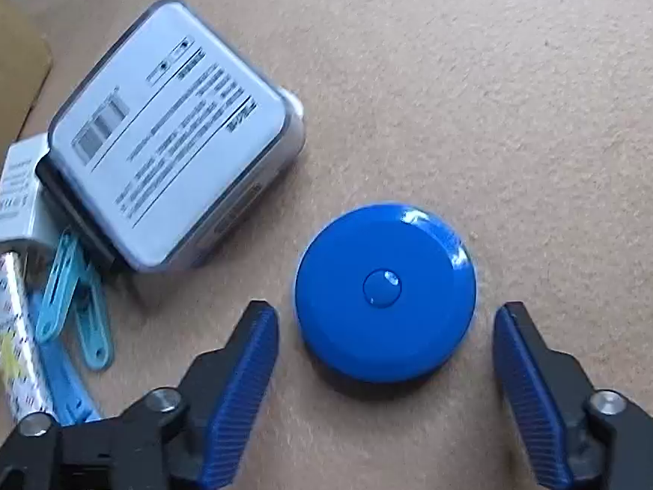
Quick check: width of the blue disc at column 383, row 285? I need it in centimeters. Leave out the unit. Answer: 4.4
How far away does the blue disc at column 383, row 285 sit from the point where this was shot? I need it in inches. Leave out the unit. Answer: 4.3
